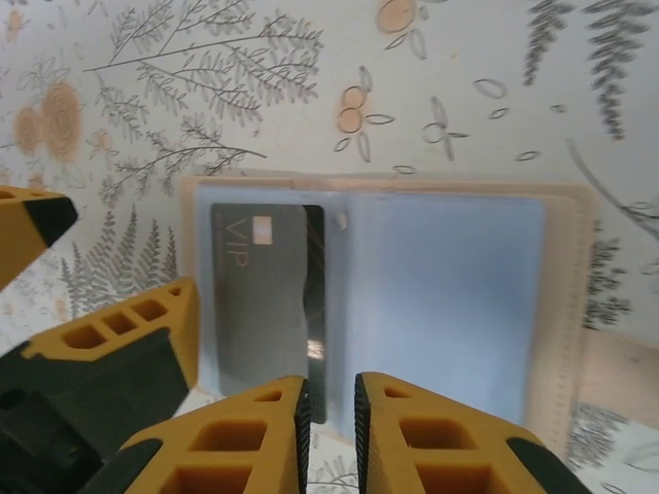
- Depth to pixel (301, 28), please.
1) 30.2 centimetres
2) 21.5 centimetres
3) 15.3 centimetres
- 3) 15.3 centimetres
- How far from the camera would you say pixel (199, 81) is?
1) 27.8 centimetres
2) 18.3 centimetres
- 2) 18.3 centimetres
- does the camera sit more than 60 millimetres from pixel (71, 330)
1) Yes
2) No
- 1) Yes
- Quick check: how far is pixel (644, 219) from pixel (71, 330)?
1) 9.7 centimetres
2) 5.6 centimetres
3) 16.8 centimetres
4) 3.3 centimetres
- 3) 16.8 centimetres
